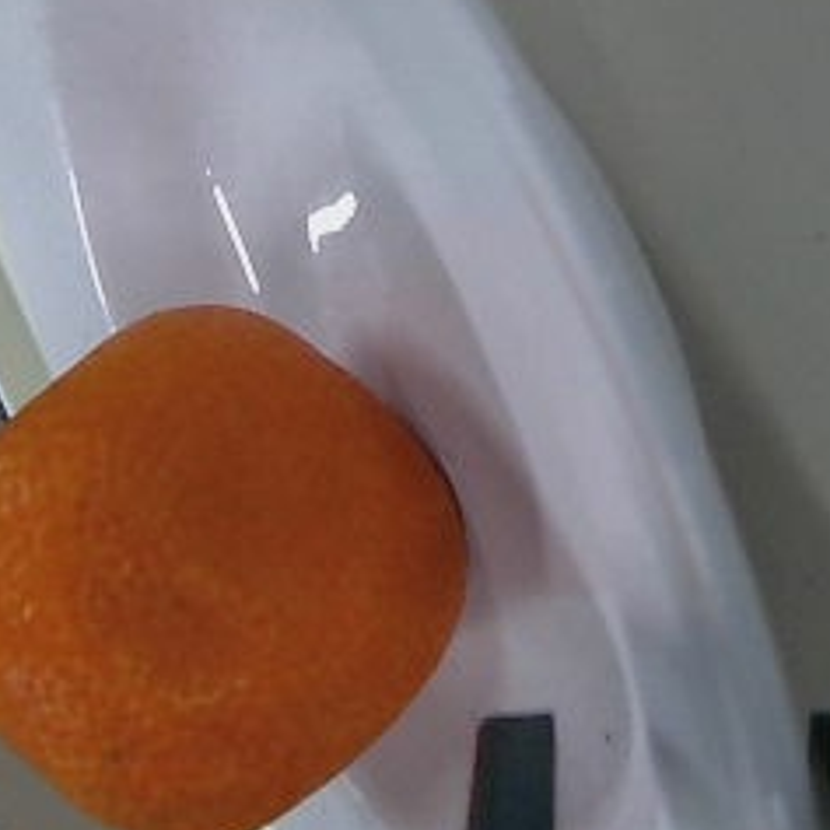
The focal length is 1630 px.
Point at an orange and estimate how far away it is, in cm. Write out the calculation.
Location: (194, 565)
Endpoints: (21, 750), (375, 396)
Apparent size = √((375 - 21)² + (750 - 396)²) = 501 px
Physical size ≈ 6.1 cm
Depth = focal length · physical size / apparent size = 1630 · 6.1 / 501 = 19.8 cm
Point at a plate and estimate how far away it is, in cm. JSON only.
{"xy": [243, 89], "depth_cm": 22.7}
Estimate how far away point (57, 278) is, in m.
0.28
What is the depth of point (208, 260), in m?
0.25
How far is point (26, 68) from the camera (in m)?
0.25
